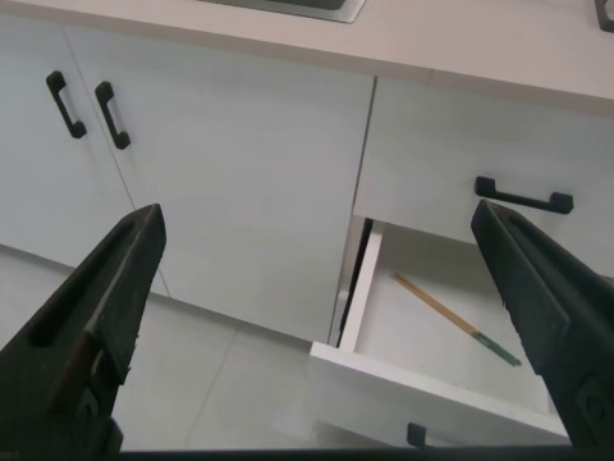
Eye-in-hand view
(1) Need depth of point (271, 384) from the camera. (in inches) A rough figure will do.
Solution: approximately 37 in
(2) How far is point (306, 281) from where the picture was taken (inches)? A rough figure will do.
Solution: approximately 29 in
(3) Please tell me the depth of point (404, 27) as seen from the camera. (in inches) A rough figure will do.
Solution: approximately 17 in
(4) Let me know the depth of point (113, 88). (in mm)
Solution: approximately 520 mm
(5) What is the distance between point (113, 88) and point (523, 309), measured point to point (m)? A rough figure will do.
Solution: approximately 0.55 m
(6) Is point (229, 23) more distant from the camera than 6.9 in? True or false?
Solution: true
